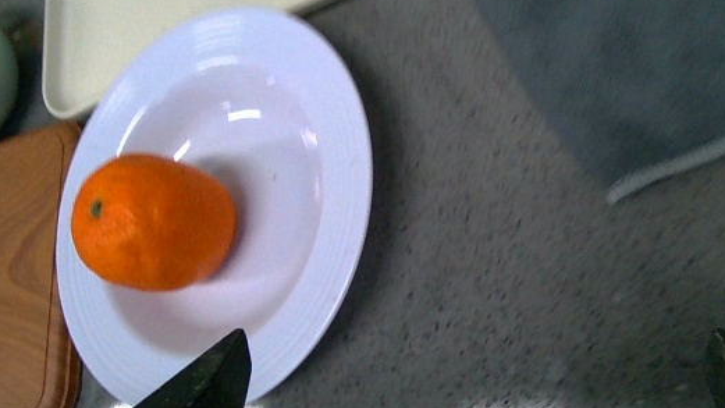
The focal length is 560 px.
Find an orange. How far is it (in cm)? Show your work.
Pixel: (153, 223)
Endpoints: (135, 288), (172, 160)
Size in the image = √((172 - 135)² + (288 - 160)²) = 133 px
Physical size ≈ 6.7 cm
Depth = focal length × physical size / size in the image = 560 × 6.7 / 133 = 28.2 cm
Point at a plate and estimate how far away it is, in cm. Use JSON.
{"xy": [330, 158], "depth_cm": 27.1}
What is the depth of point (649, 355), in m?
0.217
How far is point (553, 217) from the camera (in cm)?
24.4
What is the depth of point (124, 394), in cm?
29.0
